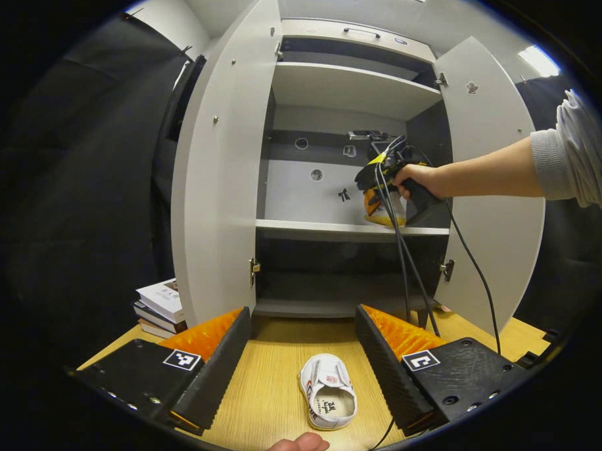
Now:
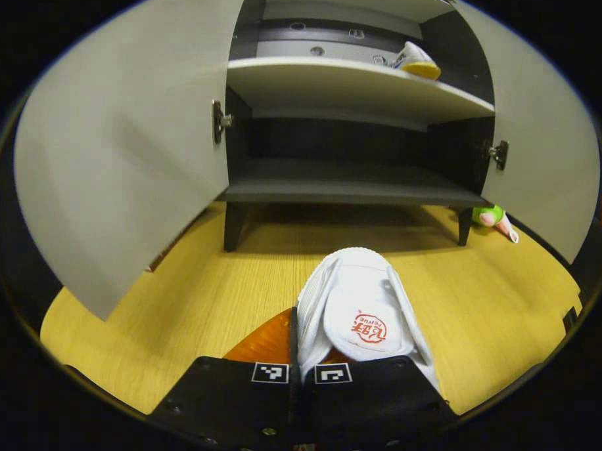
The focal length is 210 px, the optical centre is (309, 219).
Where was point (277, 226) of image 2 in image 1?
[282, 323]
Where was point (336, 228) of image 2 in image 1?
[324, 324]
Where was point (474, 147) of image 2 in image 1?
[431, 261]
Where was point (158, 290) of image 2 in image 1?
hidden
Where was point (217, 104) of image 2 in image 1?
[252, 260]
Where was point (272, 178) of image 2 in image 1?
[283, 298]
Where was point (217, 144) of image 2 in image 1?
[252, 285]
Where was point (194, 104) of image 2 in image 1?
[242, 266]
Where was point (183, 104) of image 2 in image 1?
[238, 270]
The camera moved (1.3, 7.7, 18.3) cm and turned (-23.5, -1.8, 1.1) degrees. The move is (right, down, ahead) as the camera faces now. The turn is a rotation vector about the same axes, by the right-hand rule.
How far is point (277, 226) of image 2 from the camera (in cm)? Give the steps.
In image 1: (282, 323)
Lens distortion: too large to triangulate
Estimated depth ~ 40.3 cm
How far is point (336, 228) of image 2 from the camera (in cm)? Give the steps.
In image 1: (324, 324)
Lens distortion: too large to triangulate
Estimated depth ~ 40.0 cm
